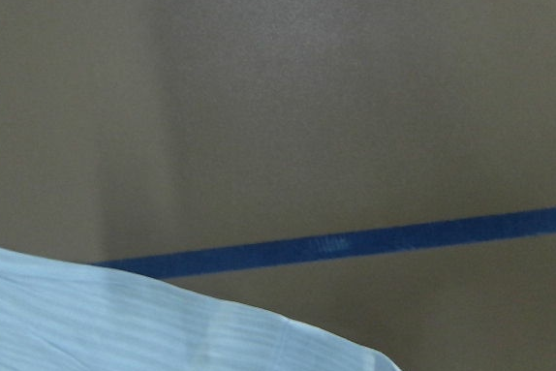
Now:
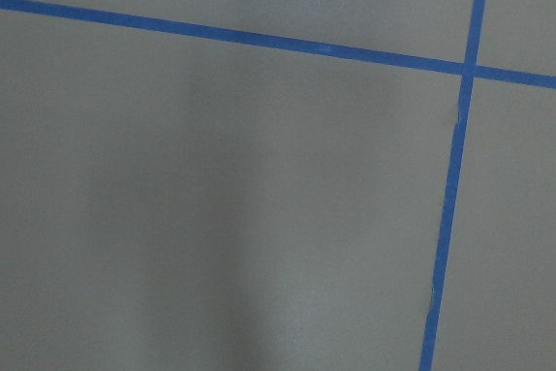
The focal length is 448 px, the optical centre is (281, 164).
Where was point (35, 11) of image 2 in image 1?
out of view
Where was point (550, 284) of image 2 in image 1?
out of view
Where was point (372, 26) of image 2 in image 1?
[416, 172]
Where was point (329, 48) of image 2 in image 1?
[344, 239]
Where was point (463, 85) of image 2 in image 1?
out of view
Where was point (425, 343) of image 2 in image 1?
out of view
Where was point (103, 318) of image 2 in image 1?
out of view
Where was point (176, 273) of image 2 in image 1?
out of view
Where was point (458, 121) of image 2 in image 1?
out of view
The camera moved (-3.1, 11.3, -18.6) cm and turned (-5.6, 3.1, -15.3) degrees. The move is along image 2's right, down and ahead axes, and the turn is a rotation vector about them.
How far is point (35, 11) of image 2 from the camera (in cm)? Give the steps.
Match in image 1: out of view, so can't triangulate
Depth ≈ 36.8 cm
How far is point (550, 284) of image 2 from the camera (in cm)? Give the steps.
Match in image 1: out of view, so can't triangulate
Depth ≈ 37.4 cm
